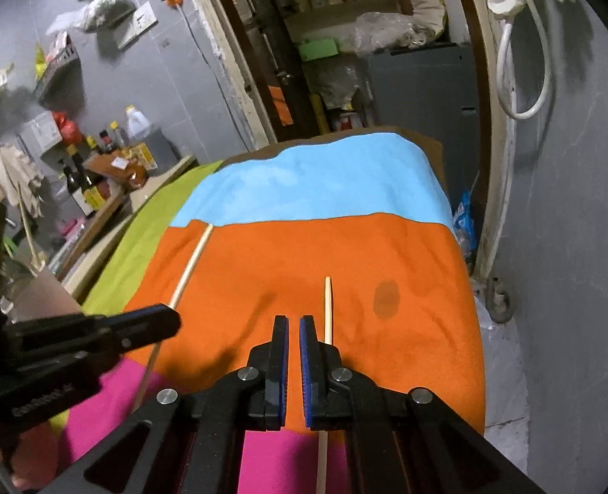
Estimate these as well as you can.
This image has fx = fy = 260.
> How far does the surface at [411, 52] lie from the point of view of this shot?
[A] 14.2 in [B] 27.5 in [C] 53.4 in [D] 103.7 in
B
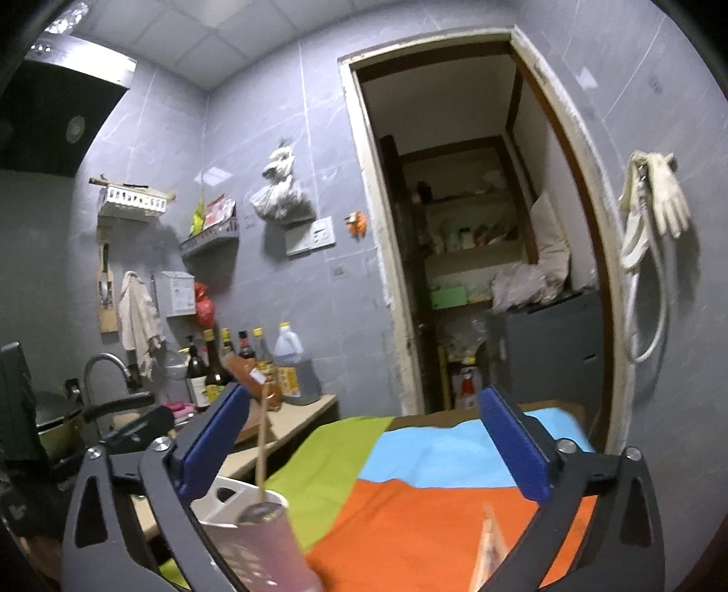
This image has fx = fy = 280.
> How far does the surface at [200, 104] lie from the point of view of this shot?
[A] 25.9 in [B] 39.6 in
B
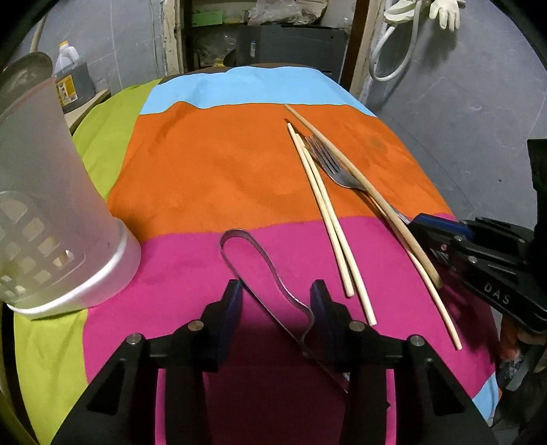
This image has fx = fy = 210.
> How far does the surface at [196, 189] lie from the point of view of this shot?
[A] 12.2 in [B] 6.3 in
B
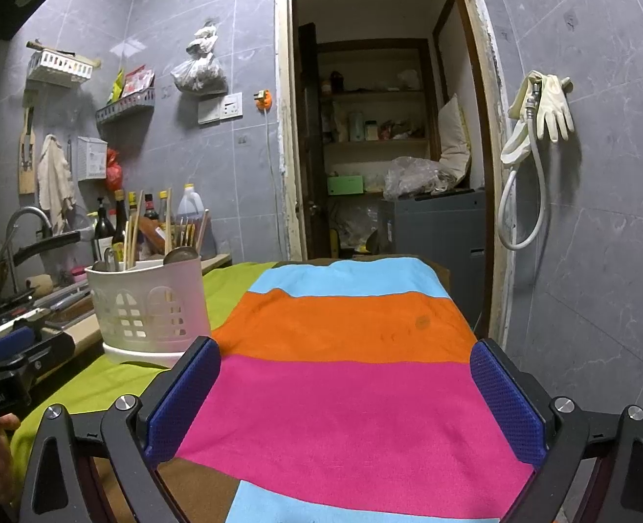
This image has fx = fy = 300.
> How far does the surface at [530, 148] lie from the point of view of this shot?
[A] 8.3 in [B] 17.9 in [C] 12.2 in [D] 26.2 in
D
